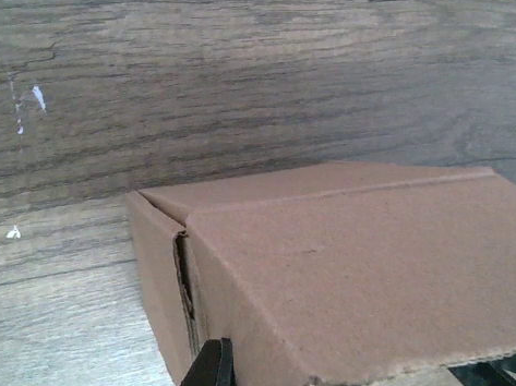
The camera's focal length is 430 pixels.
Input: Euclidean distance, fingertips → the paper box at pixel (343,274)?
a) 0.015m
b) 0.032m
c) 0.004m
d) 0.007m
Output: b)
